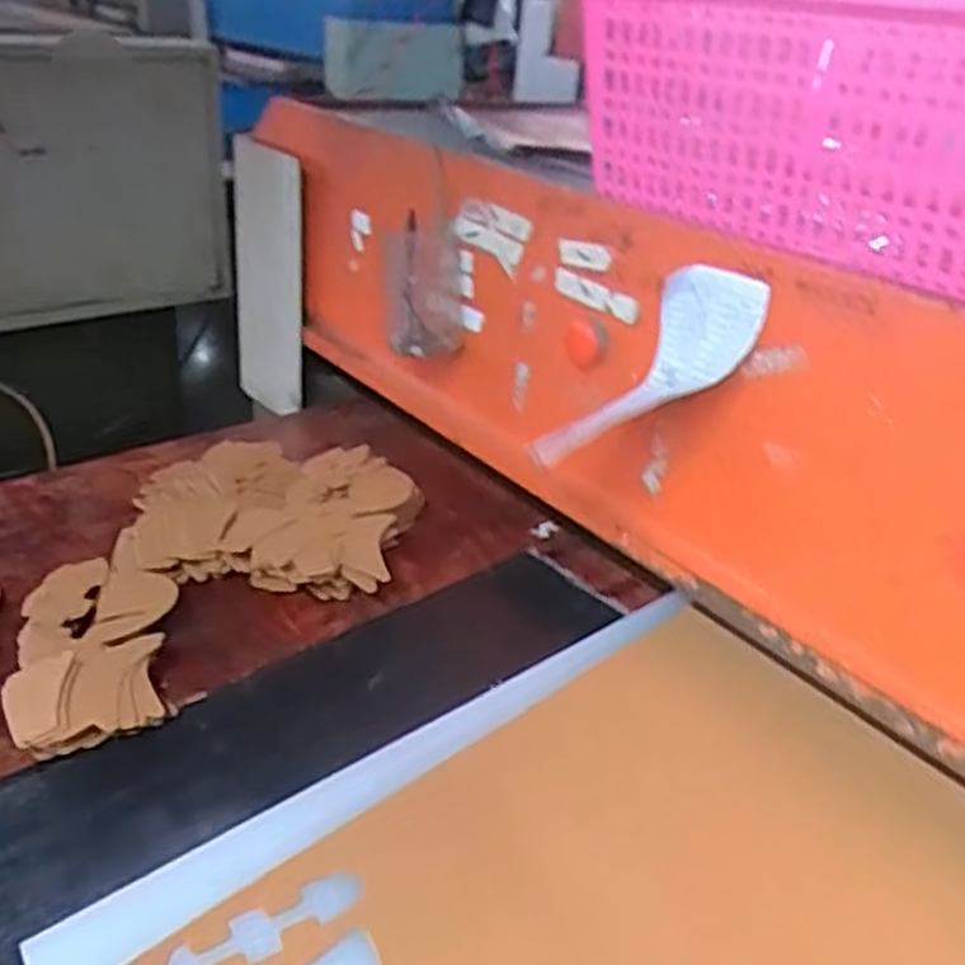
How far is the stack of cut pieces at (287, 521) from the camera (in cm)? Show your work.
Endpoints: (137, 495), (409, 529)
Actual size ≈ 26.4 cm
Size in the image = sqrt((409 - 137)^2 + (529 - 495)^2) = 274 px
Focal length ≈ 960 px
Distance from the camera = focal length * actual size / size in the image = 960 * 26.4 / 274 = 92.5 cm
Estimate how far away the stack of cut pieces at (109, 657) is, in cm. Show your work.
Endpoints: (92, 559), (91, 748)
Actual size ≈ 14.9 cm
Size in the image = sqrt((92 - 91)^2 + (748 - 559)^2) = 189 px
Distance from the camera = focal length * actual size / size in the image = 960 * 14.9 / 189 = 75.7 cm
